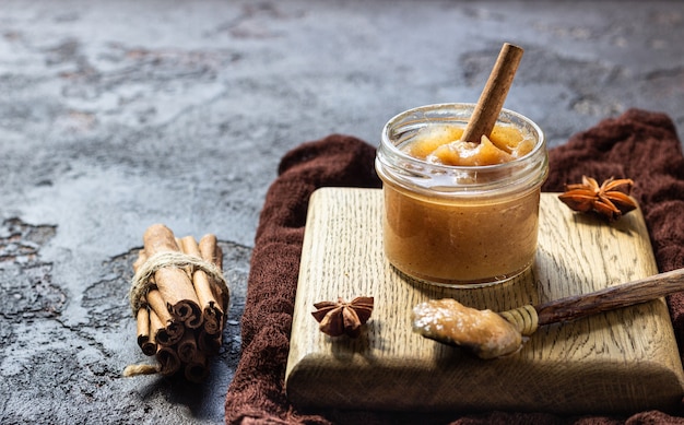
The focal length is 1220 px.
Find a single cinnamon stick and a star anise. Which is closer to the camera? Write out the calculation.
Single cinnamon stick: pixel (493, 94), depth ≈ 56.1 cm
Star anise: pixel (600, 197), depth ≈ 62.6 cm
Depths: 56.1 < 62.6
Closer: single cinnamon stick
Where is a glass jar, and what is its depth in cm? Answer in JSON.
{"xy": [459, 204], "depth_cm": 53.7}
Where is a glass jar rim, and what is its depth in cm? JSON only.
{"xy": [457, 175], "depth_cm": 53.2}
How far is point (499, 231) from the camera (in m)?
0.548
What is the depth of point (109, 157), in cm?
82.8
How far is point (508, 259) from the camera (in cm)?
55.9
